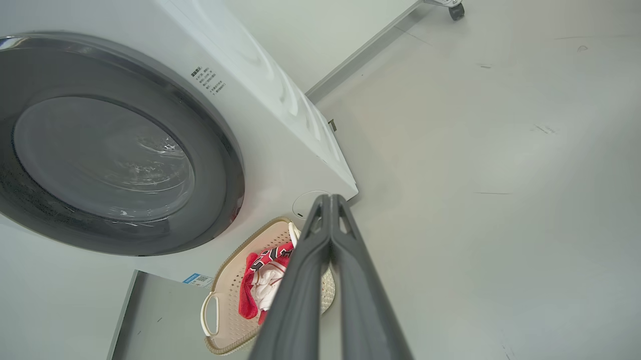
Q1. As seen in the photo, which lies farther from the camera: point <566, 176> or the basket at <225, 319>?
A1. basket at <225, 319>

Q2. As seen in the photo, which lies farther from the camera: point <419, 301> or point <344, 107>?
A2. point <344, 107>

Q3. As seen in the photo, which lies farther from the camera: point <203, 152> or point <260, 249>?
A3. point <260, 249>

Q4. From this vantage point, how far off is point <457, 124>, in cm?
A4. 57.1

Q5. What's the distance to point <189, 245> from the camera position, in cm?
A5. 57.4

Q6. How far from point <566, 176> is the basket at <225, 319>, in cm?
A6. 72.5

